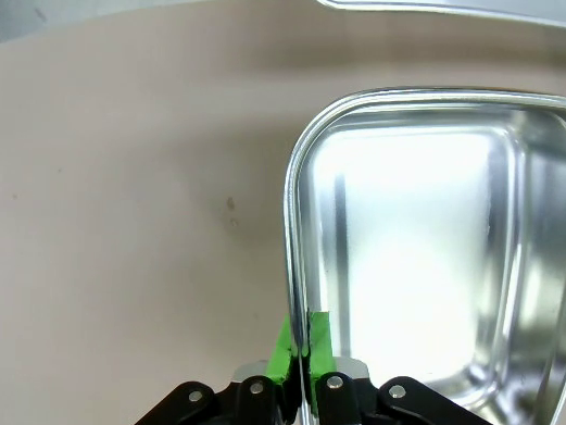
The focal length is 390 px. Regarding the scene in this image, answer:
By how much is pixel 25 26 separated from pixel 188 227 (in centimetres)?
137.3

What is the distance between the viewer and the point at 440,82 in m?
0.31

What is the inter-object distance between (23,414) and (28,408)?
13mm

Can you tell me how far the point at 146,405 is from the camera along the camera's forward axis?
0.30m

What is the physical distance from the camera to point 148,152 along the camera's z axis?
0.29 m

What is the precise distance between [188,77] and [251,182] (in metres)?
0.10

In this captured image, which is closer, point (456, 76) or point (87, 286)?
point (87, 286)

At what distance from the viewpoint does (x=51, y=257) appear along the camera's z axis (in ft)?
0.95

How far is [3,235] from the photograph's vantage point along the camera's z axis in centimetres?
28.3

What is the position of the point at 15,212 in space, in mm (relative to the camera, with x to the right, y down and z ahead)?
(-229, -2, 284)

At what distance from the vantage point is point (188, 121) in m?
0.30

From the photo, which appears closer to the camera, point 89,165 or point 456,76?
point 89,165

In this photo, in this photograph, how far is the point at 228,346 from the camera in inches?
12.12

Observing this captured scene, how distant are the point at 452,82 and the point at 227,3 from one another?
20.5 centimetres

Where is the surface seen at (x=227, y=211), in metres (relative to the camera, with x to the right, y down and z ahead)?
(-0.043, -0.001, 0.302)

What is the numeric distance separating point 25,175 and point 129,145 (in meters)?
0.10

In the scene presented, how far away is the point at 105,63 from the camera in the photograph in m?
0.29

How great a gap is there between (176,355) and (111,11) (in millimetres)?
1263

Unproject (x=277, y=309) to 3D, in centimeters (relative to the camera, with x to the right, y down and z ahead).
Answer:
(-0.5, 7.8, 31.1)

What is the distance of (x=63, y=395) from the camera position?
29.4 centimetres
